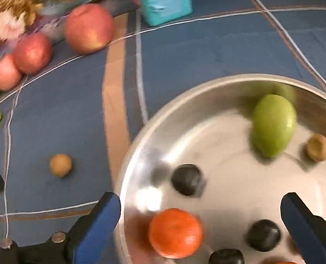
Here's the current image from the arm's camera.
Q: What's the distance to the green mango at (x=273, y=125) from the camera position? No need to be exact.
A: 14 centimeters
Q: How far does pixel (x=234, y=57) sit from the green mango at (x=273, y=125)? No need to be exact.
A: 10 centimeters
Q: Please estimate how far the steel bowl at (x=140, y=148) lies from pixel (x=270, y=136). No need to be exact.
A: 10 centimeters
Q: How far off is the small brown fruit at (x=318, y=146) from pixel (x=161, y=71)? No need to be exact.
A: 18 centimeters
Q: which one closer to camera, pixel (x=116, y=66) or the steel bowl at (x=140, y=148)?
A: The steel bowl at (x=140, y=148)
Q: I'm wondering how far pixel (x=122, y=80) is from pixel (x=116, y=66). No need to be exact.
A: 3 centimeters
